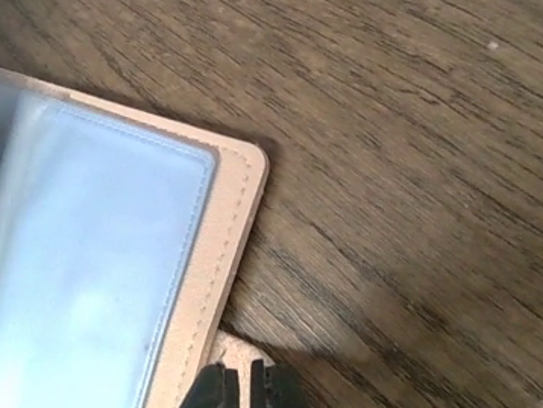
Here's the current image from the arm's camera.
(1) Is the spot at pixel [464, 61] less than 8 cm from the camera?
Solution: Nope
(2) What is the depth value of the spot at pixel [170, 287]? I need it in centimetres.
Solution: 13.1 cm
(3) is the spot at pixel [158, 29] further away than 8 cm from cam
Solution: Yep
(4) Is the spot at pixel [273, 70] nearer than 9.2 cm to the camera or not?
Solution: Nope
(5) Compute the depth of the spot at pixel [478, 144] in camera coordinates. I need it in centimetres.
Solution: 11.2 cm
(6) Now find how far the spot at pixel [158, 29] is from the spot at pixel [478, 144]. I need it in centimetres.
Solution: 7.9 cm
